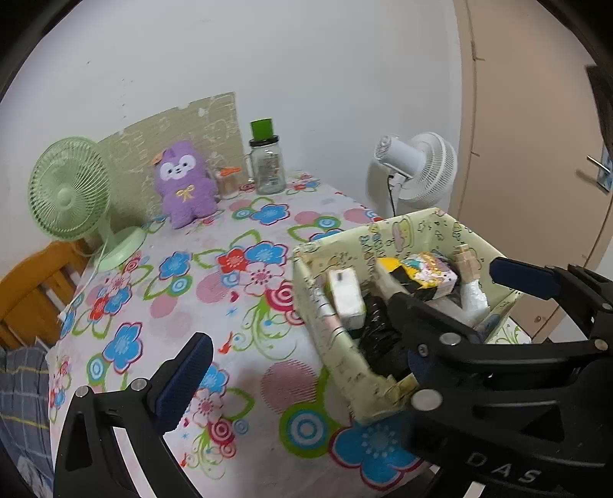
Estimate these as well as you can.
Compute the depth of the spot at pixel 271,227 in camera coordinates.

Roughly 440 millimetres from the viewpoint.

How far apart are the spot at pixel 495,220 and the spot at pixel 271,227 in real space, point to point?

1094 millimetres or so.

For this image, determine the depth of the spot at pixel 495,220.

877 millimetres or so.

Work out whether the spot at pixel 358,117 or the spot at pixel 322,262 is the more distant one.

The spot at pixel 358,117 is more distant.

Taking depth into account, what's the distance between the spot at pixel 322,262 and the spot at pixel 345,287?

Around 43 millimetres, point to point.

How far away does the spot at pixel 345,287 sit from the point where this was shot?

201 millimetres or so.

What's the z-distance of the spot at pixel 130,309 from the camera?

308 millimetres from the camera.

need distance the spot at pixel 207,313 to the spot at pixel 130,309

162 millimetres

